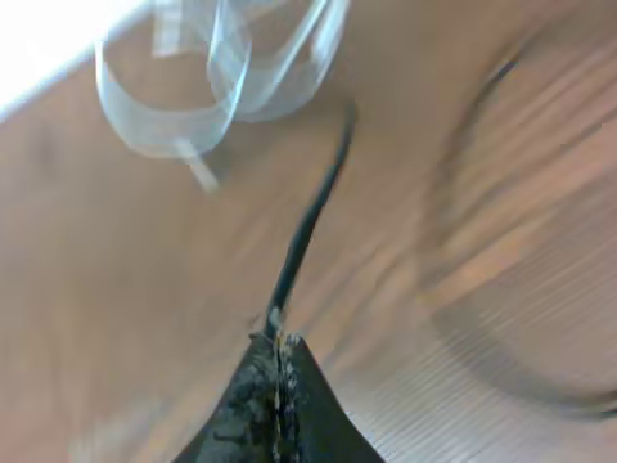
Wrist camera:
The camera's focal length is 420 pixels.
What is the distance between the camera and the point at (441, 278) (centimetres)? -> 30.0 cm.
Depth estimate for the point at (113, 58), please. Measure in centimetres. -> 36.0 cm.
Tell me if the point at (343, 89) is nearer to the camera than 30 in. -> Yes.
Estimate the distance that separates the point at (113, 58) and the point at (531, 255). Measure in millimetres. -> 375 mm.
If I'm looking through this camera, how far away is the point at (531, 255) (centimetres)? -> 29.7 cm.
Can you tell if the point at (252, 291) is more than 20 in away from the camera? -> No.
